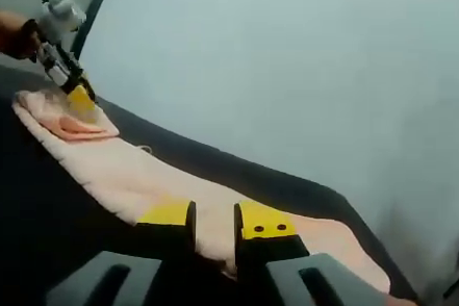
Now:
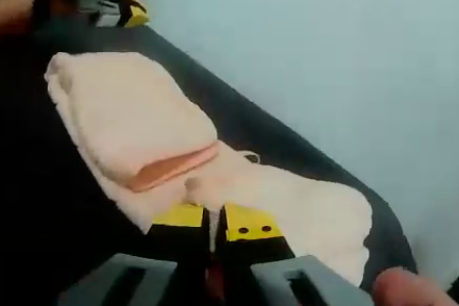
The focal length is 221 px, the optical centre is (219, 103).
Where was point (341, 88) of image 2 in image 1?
[245, 101]
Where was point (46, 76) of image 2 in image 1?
[13, 106]
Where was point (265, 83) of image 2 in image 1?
[184, 116]
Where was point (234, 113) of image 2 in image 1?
[148, 135]
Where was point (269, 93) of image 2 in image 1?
[188, 123]
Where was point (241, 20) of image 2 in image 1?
[158, 70]
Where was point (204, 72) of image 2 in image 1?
[134, 117]
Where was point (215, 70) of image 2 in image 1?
[145, 115]
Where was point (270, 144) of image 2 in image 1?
[174, 150]
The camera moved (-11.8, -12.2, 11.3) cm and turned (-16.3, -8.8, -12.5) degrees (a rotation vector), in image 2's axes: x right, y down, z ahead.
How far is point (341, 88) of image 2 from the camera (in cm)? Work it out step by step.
In image 1: (245, 101)
Lens distortion: too large to triangulate
Depth by eye ≈ 50.7 cm
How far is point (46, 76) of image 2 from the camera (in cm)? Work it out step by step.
In image 1: (13, 106)
Lens distortion: too large to triangulate
Depth by eye ≈ 18.3 cm
